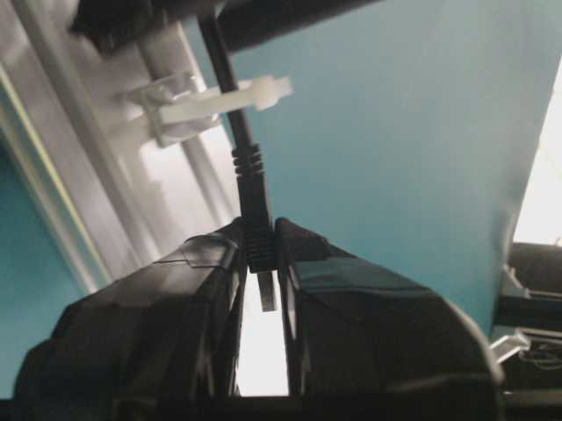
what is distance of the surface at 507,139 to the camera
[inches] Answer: The camera is 14.8 inches from the surface at 507,139.
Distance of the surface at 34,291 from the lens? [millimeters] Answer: About 174 millimeters from the camera.
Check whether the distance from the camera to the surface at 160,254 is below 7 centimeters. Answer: No.
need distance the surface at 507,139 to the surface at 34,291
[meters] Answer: approx 0.317 meters
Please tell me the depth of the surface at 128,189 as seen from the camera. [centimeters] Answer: The surface at 128,189 sits about 16.7 centimeters away.
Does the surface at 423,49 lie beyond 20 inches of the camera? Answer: No.
